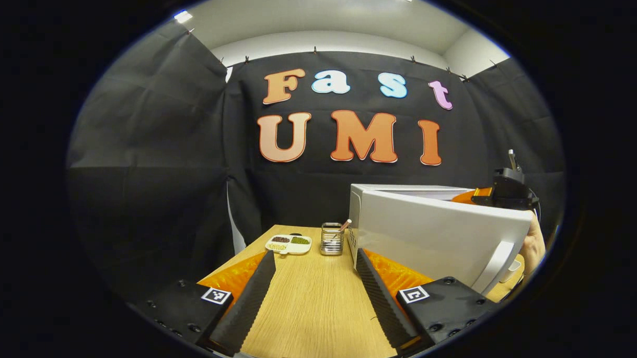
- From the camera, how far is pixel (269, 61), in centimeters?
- It's 91.9 centimeters away.
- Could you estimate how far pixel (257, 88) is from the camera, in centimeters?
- Close to 91.4 centimeters.
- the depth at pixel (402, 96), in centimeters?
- Estimated at 85.2 centimeters.
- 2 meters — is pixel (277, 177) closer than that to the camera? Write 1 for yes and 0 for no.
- 1
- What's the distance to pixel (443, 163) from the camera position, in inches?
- It's roughly 33.1 inches from the lens.
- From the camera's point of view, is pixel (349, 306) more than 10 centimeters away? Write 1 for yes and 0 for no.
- 1
